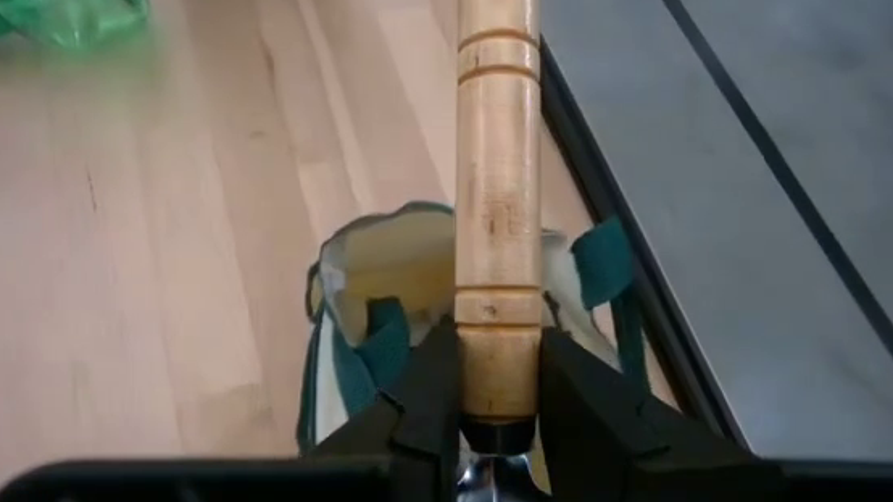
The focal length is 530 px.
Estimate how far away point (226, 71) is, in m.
0.369
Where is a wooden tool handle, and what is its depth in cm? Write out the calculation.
Position in the image: (498, 304)
Opposite edges: (456, 199), (539, 199)
Size in pixels = 539 - 456 = 83 px
Real size: about 1.7 cm
Distance from the camera = focal length * real size / size in pixels = 530 * 1.7 / 83 = 10.9 cm
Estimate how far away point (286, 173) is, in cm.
34.7
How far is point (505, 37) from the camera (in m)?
0.112
